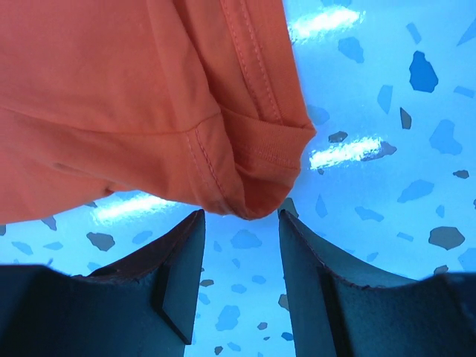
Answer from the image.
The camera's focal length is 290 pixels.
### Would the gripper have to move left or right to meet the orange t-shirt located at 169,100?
left

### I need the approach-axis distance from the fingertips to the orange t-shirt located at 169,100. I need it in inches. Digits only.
2.1

